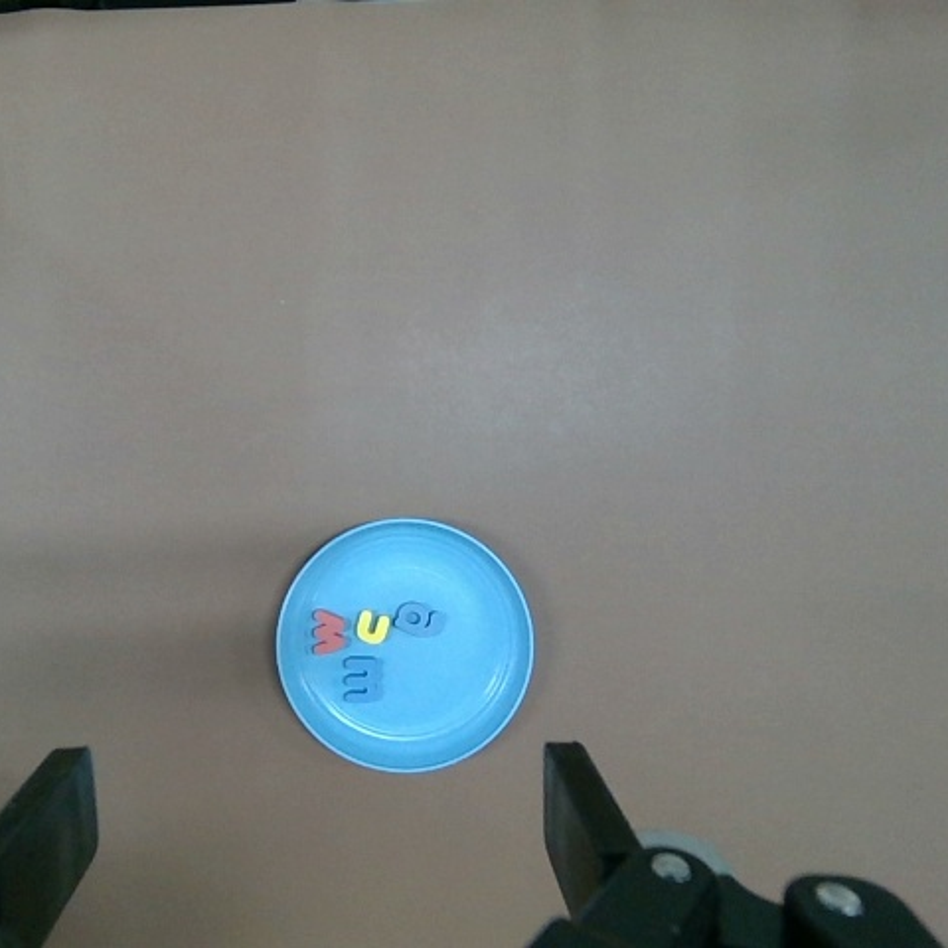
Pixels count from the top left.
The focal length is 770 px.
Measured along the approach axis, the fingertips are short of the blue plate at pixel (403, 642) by 43.1 cm.
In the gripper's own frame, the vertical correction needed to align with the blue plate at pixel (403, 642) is 12.2 cm down.
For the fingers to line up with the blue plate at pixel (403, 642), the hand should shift 4.0 cm to the right.
